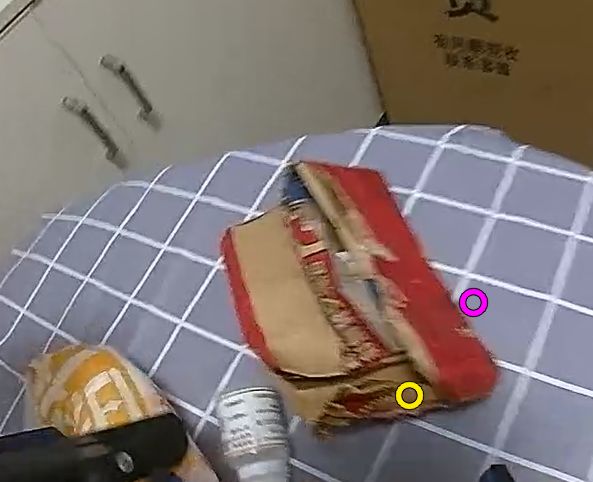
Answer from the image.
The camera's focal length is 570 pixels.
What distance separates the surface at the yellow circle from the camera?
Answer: Approximately 18.4 centimeters.
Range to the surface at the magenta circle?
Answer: That's 22.3 centimeters.
